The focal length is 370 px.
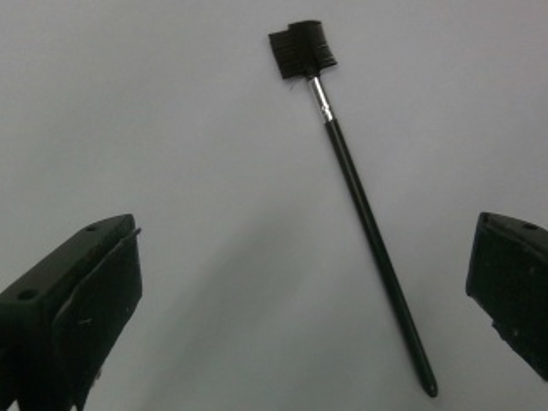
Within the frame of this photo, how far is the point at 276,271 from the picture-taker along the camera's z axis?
152 millimetres

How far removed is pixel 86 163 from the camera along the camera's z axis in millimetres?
157

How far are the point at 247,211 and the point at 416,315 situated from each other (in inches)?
3.17

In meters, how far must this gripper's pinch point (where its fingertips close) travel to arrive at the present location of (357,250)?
0.05

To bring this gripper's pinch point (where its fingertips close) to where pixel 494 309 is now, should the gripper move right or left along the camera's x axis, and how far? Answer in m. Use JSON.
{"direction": "right", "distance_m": 0.045}

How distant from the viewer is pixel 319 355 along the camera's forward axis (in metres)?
0.15

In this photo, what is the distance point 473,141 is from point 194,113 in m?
0.12

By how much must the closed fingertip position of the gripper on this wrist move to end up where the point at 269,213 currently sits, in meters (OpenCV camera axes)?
(-0.009, -0.004, 0.042)

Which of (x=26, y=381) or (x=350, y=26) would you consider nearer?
(x=26, y=381)

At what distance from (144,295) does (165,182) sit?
4.7cm

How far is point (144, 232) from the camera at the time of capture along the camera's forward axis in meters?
0.15

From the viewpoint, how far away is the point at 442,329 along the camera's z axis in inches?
5.89

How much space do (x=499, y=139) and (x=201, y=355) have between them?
0.15 meters

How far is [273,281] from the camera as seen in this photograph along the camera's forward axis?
0.495 ft

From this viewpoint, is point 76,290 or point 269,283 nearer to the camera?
point 76,290

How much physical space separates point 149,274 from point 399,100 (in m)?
0.13

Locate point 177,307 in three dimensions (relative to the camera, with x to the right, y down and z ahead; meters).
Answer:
(-0.039, 0.041, 0.148)

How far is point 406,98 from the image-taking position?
165mm

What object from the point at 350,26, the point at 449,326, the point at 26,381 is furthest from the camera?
the point at 350,26

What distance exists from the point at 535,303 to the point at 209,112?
0.436ft

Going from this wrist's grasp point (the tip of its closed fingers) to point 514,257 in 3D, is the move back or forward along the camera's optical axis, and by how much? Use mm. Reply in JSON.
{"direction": "back", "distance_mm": 33}

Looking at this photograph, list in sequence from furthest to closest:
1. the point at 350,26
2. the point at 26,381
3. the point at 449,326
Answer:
the point at 350,26 → the point at 449,326 → the point at 26,381

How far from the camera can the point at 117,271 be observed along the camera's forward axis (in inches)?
3.25

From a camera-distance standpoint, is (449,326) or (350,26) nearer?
(449,326)

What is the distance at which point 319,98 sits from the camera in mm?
164

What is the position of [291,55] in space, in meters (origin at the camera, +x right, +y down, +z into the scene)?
(0.008, -0.066, 0.165)

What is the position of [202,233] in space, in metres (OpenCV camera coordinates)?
(-0.029, 0.012, 0.153)
